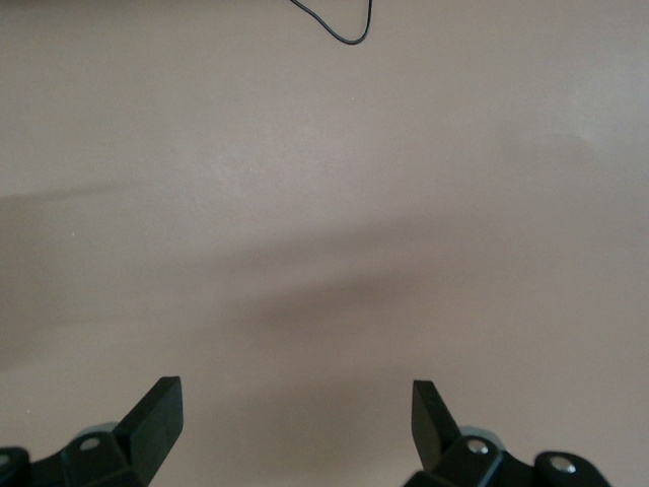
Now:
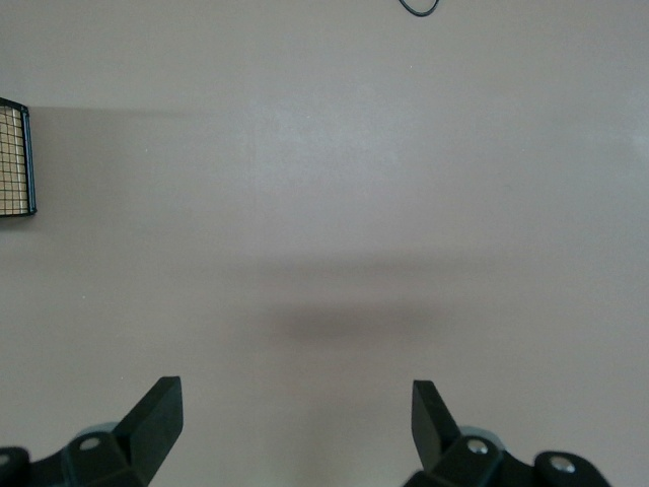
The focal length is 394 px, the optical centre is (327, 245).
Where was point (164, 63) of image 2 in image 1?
[76, 134]
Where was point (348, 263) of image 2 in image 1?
[321, 316]
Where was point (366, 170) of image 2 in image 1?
[323, 216]
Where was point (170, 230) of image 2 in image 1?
[118, 318]
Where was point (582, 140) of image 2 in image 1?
[537, 148]
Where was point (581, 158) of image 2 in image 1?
[539, 166]
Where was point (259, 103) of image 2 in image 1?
[193, 163]
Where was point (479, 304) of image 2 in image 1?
[463, 332]
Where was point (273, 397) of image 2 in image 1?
[266, 473]
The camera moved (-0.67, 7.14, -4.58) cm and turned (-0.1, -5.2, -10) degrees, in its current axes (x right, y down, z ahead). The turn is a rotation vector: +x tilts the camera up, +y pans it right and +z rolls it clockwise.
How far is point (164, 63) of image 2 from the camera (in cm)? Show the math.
Match in image 1: (76, 134)
Lens distortion: small
Without the rotation = (76, 134) rotated by (0.1, 5.2, 10) degrees = (145, 102)
Shift in y = 102 - 63 = 39 px
Pixels from centre = 102 - 245 = -143 px
Depth = (focal length * move down - pixels from centre * move ahead) / shift = (394 * 7.14 - (-143) * (-4.58)) / 39 = (2813.16 - 654.94) / 39 = 2158.22 / 39 = 55.3 cm
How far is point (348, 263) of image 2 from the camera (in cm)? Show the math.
Match in image 1: (321, 316)
Lens distortion: small
Without the rotation = (321, 316) rotated by (0.1, 5.2, 10) degrees = (344, 316)
Shift in y = 316 - 263 = 53 px
Pixels from centre = 316 - 245 = 71 px
Depth = (focal length * move down - pixels from centre * move ahead) / shift = (394 * 7.14 - 71 * (-4.58)) / 53 = (2813.16 - (-325.18)) / 53 = 3138.34 / 53 = 59.2 cm
